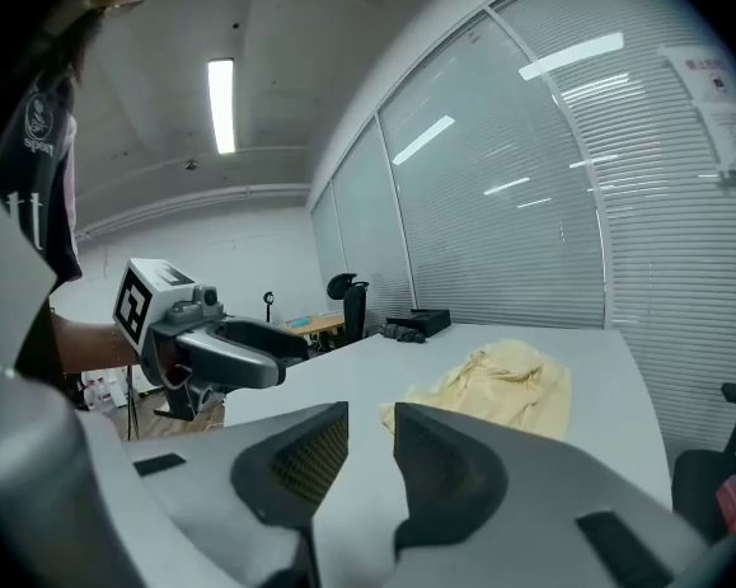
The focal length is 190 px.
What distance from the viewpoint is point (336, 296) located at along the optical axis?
1149mm

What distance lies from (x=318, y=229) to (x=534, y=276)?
2.712m

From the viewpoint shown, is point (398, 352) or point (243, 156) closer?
point (398, 352)

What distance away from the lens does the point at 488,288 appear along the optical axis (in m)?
0.832

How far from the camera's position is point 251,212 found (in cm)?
263.7

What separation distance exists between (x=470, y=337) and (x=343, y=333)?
1236mm

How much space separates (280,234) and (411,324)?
9.022 feet

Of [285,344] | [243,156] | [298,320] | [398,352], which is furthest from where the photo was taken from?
[243,156]

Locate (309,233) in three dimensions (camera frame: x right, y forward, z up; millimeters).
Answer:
(-948, 2997, 991)

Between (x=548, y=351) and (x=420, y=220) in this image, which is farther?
(x=420, y=220)

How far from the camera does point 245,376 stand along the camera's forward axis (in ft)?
0.400

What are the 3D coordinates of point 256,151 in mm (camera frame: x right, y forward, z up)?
(-1644, 2258, 2092)

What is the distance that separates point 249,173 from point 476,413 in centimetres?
357.5

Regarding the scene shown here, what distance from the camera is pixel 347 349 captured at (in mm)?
806

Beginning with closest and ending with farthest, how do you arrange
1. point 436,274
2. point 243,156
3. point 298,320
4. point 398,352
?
1. point 398,352
2. point 436,274
3. point 298,320
4. point 243,156

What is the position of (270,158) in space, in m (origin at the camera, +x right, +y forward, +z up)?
(-1.526, 2.488, 2.118)

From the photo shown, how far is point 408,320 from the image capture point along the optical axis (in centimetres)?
82.8

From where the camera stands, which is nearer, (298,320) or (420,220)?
(420,220)

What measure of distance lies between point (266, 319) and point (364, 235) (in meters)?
1.987

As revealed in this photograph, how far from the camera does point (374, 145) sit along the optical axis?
4.346ft

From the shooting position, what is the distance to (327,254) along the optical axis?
102.92 inches

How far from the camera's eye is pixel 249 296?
102.59 inches

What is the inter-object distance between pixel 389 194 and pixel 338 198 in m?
0.908
